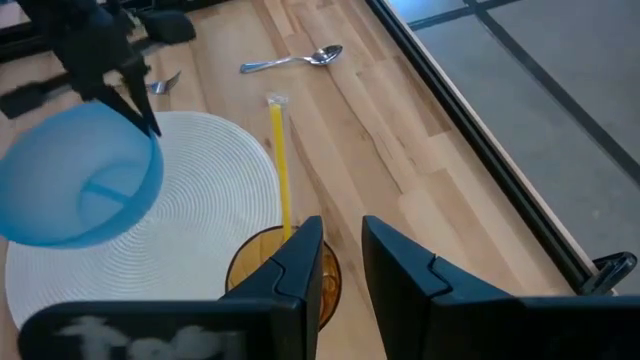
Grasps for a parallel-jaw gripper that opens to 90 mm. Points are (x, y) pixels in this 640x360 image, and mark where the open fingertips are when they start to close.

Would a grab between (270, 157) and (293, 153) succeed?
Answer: Yes

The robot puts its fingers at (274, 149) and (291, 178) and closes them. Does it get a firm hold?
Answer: No

